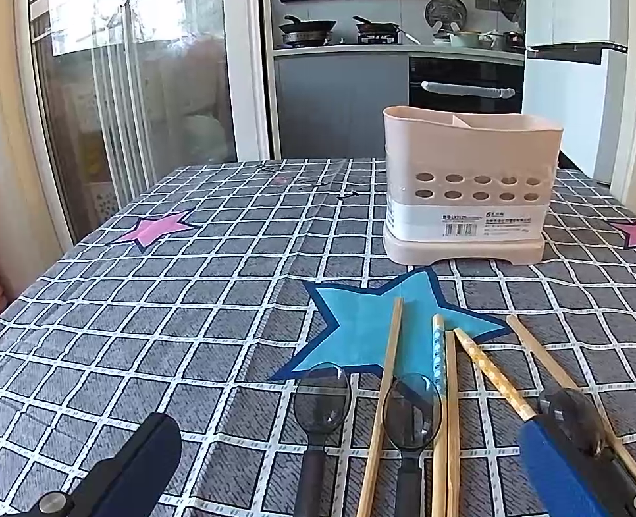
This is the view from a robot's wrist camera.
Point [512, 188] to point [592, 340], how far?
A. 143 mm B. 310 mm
A.
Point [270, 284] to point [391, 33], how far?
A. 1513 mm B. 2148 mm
B.
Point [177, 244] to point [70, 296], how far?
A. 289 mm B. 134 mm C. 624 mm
B.
